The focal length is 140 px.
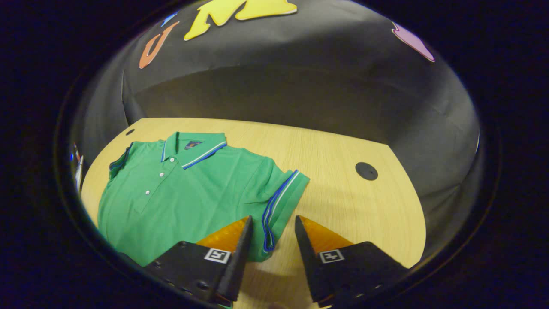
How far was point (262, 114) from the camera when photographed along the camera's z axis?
13.29 inches

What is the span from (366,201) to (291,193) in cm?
11.7

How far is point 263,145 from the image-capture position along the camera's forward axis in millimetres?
269

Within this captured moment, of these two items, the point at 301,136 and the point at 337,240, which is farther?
the point at 301,136

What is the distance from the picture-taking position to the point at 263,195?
0.18 meters

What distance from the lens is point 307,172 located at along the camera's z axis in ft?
0.70

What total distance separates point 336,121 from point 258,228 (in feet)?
1.01

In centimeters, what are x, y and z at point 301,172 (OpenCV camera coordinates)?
(4.1, 2.6, 21.2)

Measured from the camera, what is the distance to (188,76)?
26.3cm

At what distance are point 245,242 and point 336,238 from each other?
0.247 feet

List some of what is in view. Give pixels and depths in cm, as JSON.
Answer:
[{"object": "ribbed collar", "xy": [193, 150], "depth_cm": 24.5}, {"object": "pale wood-grain table", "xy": [343, 201], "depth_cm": 16.8}, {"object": "flat round dark disc", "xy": [366, 170], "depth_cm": 21.7}, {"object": "shirt", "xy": [184, 193], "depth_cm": 16.8}]

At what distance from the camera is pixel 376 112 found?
24.7 centimetres

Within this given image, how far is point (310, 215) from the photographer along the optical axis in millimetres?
153

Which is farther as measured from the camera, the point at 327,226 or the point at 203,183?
the point at 203,183

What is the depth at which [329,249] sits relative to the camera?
7.0 centimetres

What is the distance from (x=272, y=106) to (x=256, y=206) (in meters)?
0.26

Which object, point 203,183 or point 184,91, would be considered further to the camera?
point 184,91

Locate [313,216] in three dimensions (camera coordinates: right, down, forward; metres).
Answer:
(0.047, 0.082, 0.152)
